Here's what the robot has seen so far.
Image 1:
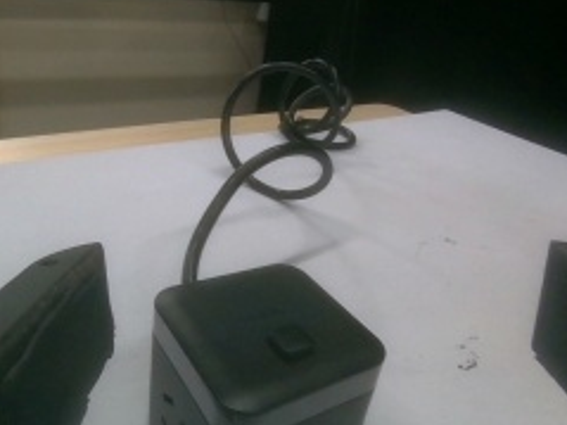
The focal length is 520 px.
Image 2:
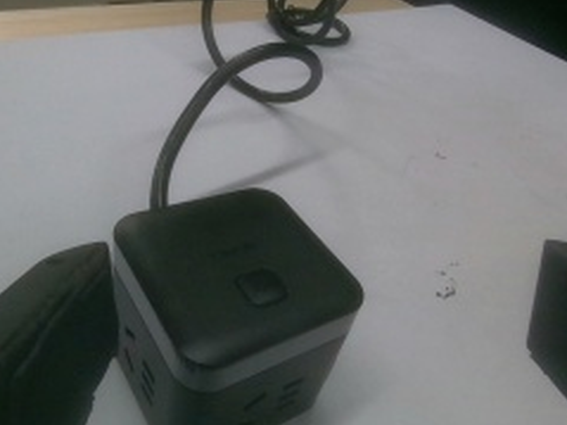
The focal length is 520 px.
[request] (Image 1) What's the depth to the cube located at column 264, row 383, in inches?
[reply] 5.5
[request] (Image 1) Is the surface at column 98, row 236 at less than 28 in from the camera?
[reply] Yep
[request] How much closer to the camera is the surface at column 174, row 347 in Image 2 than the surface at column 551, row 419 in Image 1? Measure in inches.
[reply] 4.0
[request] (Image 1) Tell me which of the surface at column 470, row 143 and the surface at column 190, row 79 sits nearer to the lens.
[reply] surface at column 470, row 143
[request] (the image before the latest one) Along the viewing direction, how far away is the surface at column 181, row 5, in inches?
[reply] 58.6
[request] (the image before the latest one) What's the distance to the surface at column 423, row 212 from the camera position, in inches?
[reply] 15.7
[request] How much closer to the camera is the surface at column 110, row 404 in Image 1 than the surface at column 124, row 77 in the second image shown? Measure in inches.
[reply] 5.5
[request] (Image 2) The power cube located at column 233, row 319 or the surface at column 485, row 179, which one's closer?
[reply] power cube located at column 233, row 319
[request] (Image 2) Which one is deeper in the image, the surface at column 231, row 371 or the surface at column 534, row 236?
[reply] surface at column 534, row 236
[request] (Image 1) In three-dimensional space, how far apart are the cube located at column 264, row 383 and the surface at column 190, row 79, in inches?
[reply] 61.7
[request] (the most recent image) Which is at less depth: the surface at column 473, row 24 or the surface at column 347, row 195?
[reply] surface at column 347, row 195
